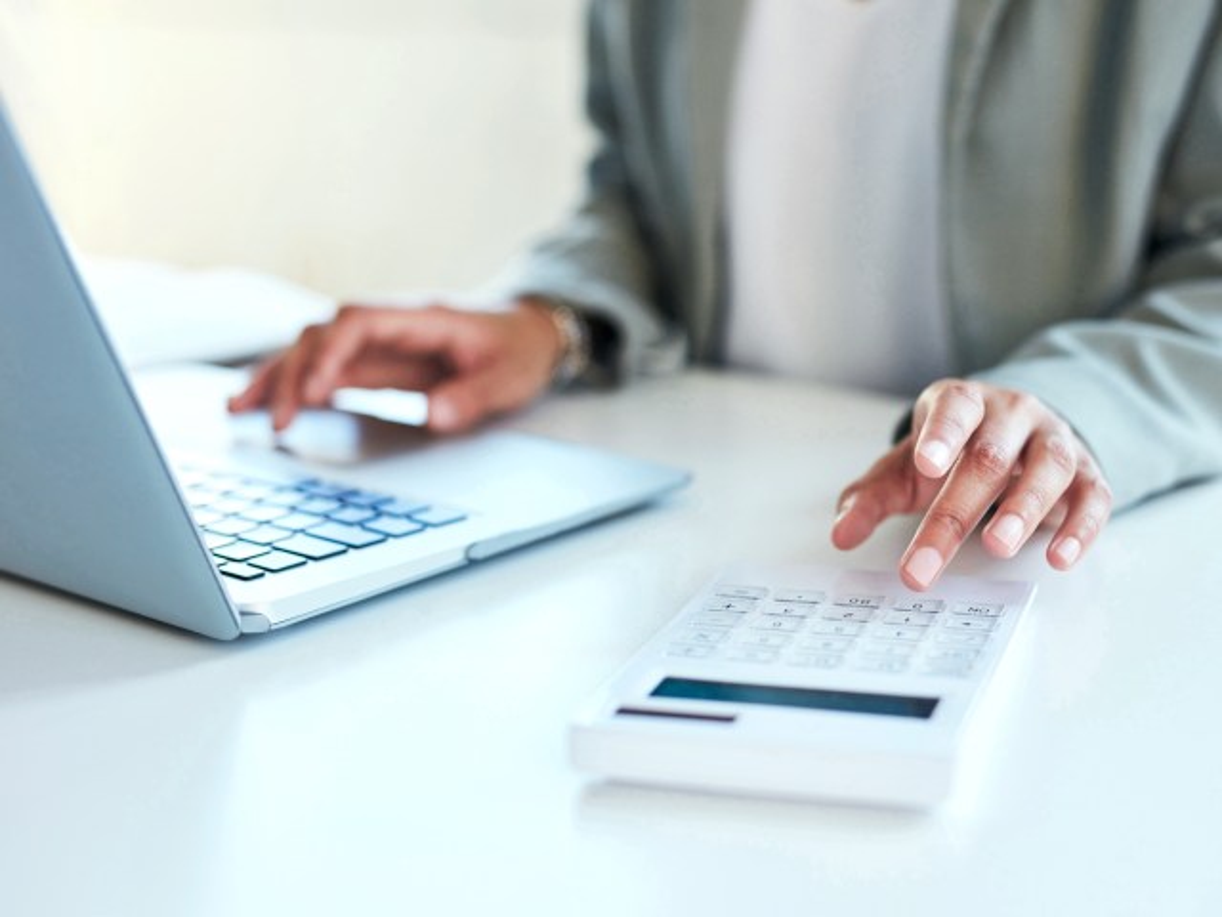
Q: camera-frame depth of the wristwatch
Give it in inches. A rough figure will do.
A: Around 47 in
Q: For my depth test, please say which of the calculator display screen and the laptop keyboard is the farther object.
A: The laptop keyboard
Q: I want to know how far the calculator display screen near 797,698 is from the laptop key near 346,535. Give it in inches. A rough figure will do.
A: Around 8 in
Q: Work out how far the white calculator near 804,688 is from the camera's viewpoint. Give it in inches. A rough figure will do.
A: Around 28 in
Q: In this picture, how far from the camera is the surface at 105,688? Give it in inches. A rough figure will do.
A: Around 30 in
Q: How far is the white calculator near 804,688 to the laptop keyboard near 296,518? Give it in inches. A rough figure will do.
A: Around 9 in
